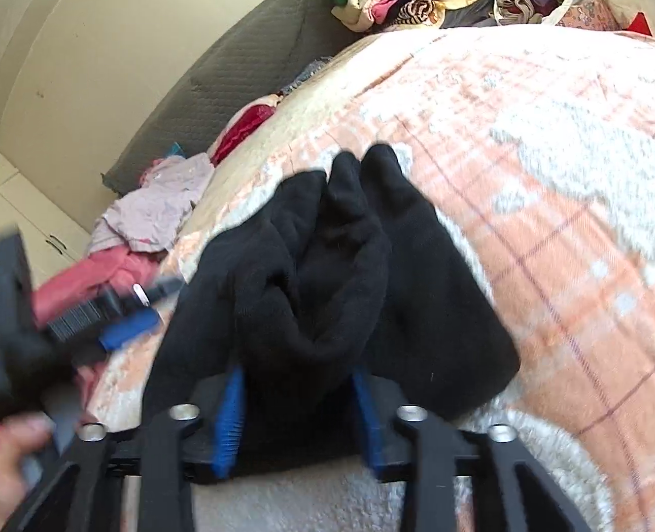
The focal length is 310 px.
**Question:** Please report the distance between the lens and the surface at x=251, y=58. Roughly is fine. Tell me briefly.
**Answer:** About 1.59 m from the camera.

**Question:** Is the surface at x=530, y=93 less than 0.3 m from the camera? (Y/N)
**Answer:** Y

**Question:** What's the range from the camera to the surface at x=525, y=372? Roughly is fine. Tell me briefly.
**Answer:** 0.09 m from the camera.

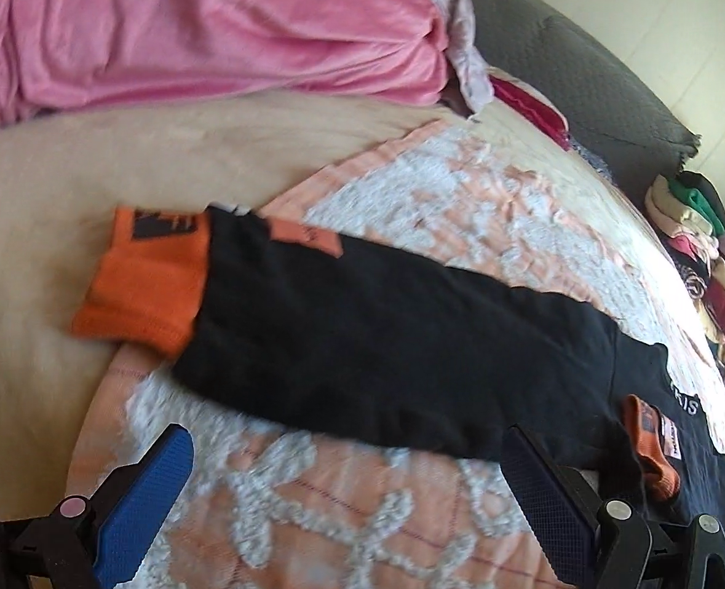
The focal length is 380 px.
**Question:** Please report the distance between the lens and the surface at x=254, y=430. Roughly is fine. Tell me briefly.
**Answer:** About 0.13 m from the camera.

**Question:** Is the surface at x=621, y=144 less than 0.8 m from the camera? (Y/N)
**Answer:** N

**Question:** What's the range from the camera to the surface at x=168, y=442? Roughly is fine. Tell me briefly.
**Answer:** 0.09 m from the camera.

